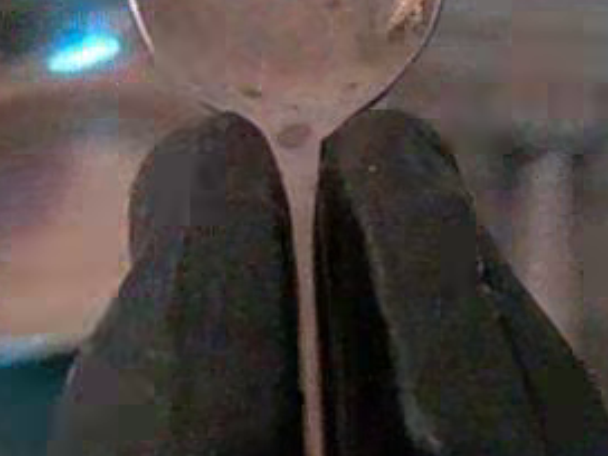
Tell me how far into the scene the spot at 119,133 sits, measured from the camera. Answer in centimeters. Roughly is fine.
23
Between the spot at 535,233 and the spot at 159,293, what's closest to the camera?
spot at 159,293
What's the camera depth reading for the spot at 571,300 (centimeters)? Roughly is fine.
19
What's the range from the camera to the spot at 99,363 (centimeters)? Roughly is fine.
6
